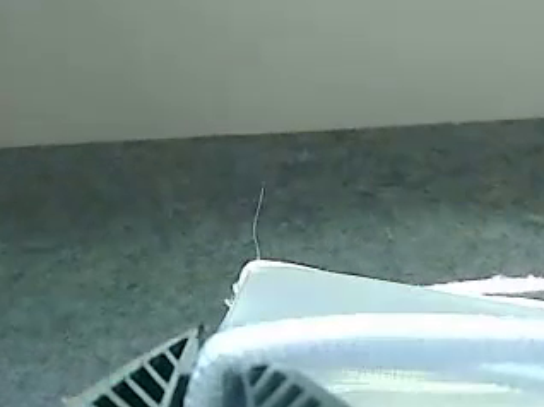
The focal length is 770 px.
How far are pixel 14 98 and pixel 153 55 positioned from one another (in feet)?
0.357

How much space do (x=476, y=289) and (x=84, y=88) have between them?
0.296 metres

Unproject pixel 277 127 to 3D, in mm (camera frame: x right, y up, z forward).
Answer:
(4, 52, 533)

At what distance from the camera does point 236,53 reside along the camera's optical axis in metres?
0.504

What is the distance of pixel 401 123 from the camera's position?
52.3 cm

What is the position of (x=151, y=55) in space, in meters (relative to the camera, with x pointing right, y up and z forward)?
(-0.080, 0.098, 0.509)

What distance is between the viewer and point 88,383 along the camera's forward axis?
0.359 meters

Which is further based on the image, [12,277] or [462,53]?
[462,53]

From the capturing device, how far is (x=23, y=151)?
1.796 feet

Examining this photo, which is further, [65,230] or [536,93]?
[536,93]

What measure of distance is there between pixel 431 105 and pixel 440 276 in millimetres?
155

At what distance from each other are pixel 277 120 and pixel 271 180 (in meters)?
0.061

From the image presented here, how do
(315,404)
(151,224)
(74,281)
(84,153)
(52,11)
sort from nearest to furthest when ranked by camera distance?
1. (315,404)
2. (74,281)
3. (151,224)
4. (52,11)
5. (84,153)

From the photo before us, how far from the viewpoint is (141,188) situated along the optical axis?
49.2 centimetres

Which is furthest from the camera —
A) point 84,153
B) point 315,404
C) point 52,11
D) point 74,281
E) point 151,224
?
point 84,153

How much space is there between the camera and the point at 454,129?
0.513 meters

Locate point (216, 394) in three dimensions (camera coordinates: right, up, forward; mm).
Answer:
(-9, -30, 119)

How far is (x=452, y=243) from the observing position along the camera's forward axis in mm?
418

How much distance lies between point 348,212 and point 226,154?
4.19 inches

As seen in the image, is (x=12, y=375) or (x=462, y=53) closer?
(x=12, y=375)

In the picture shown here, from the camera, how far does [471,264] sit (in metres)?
0.404

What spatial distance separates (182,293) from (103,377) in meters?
0.065

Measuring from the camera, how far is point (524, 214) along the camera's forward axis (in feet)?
1.418
